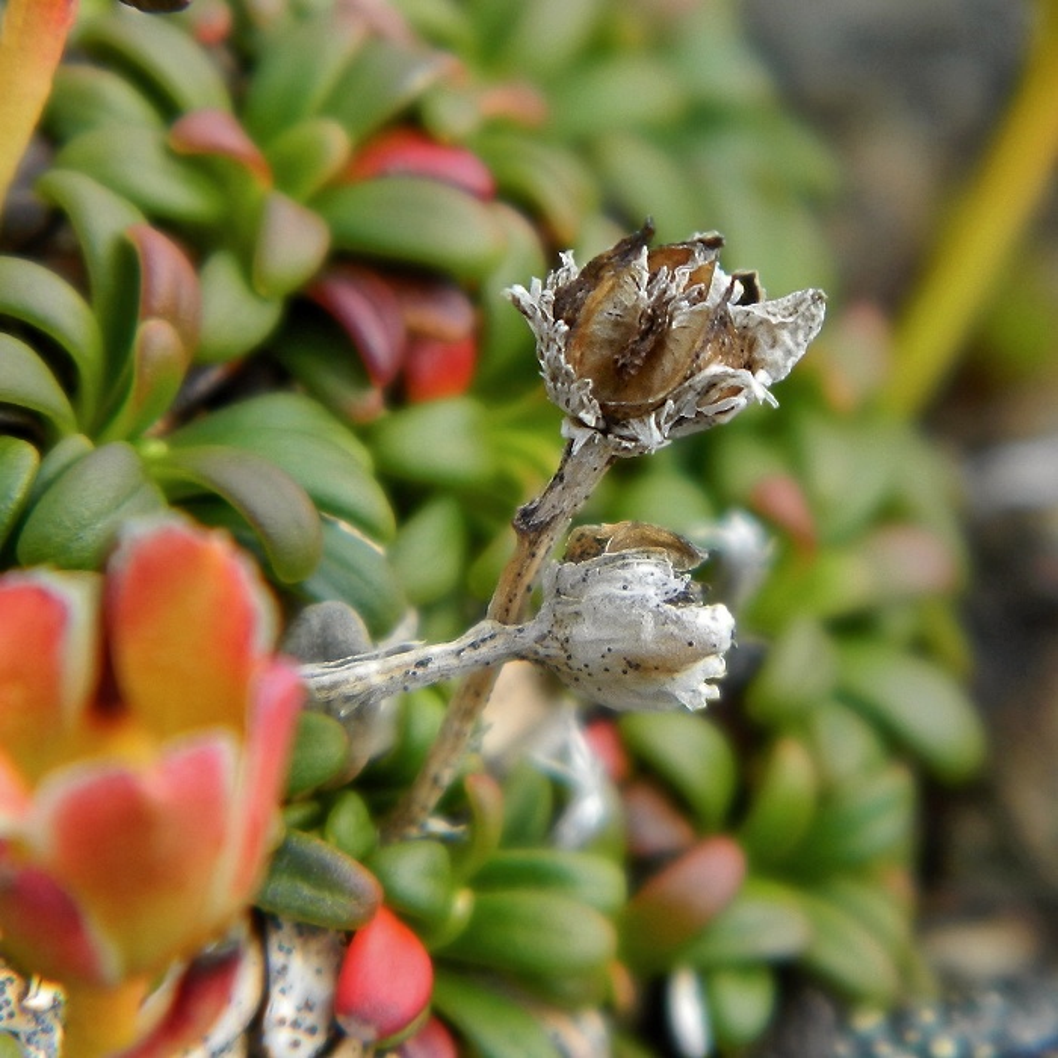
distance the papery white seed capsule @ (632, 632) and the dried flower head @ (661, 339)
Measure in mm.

8

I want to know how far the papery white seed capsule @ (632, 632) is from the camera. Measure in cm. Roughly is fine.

5

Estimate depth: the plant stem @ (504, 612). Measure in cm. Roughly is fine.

5

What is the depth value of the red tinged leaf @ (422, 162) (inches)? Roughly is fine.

3

